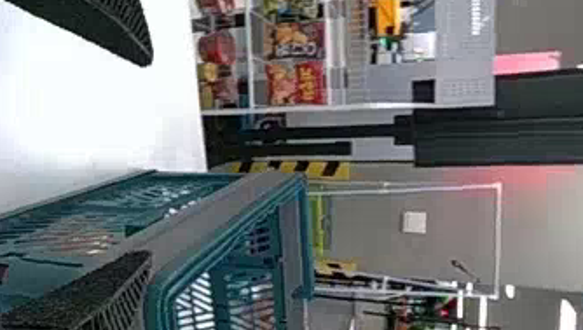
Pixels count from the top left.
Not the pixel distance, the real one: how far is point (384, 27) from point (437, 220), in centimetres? 573.6 cm
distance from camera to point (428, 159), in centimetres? 147.8 cm
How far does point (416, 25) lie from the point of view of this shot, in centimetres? 730.2 cm
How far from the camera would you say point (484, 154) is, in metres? 1.395 m
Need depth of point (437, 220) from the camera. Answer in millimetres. 2153 mm
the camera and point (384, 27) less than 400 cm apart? no
